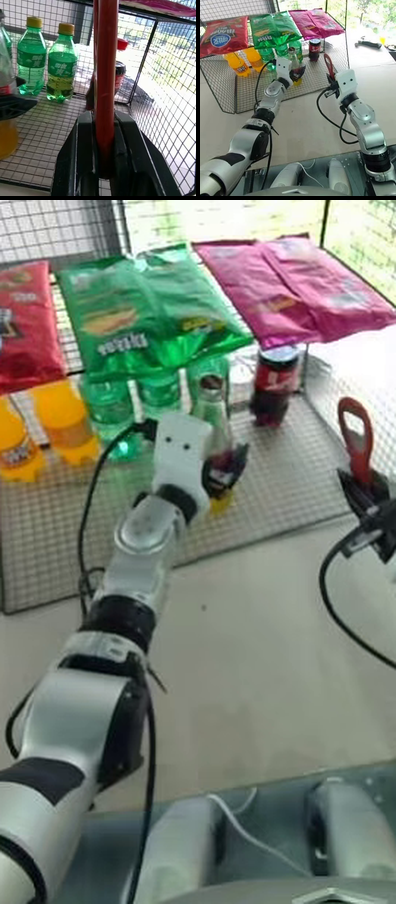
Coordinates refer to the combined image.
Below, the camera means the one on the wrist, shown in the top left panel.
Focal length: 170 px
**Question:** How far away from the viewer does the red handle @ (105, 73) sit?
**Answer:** 62 mm

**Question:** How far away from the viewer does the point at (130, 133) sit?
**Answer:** 68 mm

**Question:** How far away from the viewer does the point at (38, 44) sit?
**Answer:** 333 mm

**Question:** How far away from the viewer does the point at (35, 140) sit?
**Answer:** 267 mm

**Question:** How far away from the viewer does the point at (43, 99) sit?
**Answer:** 379 mm

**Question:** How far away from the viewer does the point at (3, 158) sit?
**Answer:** 217 mm

